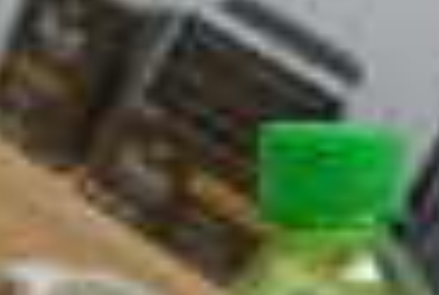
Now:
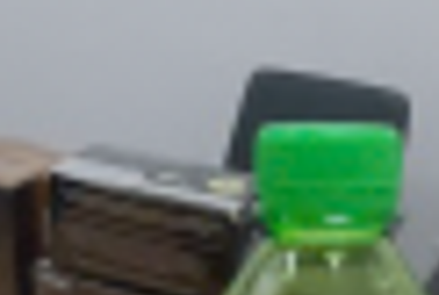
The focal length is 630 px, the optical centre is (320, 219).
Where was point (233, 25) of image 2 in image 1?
out of view
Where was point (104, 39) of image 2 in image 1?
out of view
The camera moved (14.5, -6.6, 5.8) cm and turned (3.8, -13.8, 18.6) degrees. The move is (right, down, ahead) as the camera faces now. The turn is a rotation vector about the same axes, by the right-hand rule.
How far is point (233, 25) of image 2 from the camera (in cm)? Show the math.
In image 1: out of view, so can't triangulate
Depth ≈ 159.7 cm
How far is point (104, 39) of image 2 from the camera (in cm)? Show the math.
In image 1: out of view, so can't triangulate
Depth ≈ 167.7 cm
